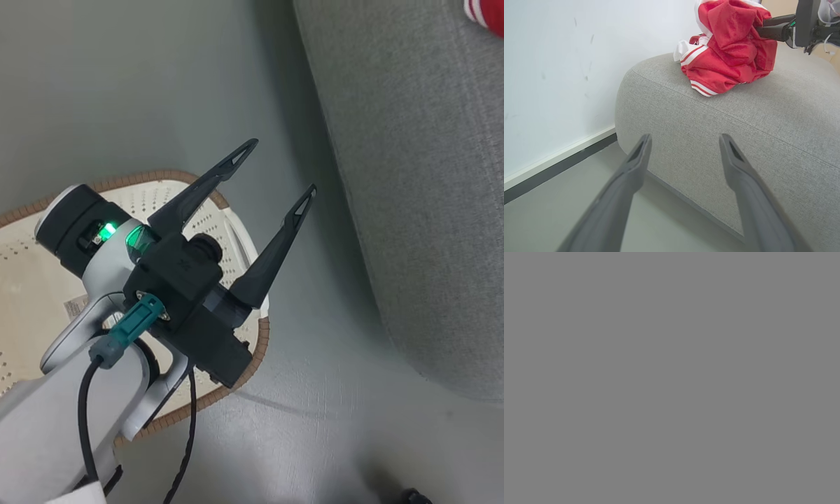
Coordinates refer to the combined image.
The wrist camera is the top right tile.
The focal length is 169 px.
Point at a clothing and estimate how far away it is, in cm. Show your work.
Position in the image: (729, 52)
Edge pixels: (673, 55), (759, 36)
Size in the image = sqrt((759 - 673)^2 + (55 - 36)^2) = 88 px
Actual size: about 16.3 cm
Depth = focal length * actual size / size in the image = 169 * 16.3 / 88 = 31.3 cm
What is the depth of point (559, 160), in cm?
45.3
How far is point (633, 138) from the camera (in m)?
0.394
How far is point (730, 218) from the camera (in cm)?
33.7
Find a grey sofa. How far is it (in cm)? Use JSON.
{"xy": [757, 122], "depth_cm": 27.6}
